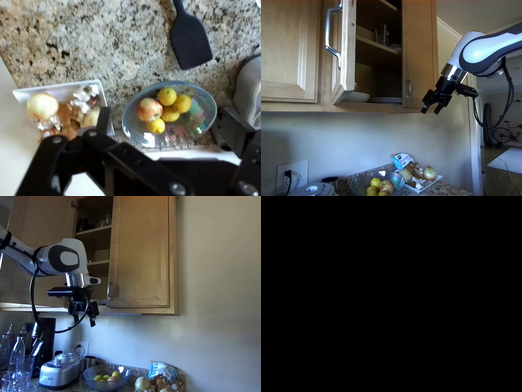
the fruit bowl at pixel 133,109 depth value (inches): 26.0
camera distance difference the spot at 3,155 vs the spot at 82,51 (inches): 8.2
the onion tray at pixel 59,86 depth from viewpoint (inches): 25.0
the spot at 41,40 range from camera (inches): 20.8
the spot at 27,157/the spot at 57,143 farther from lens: spot at 27,157
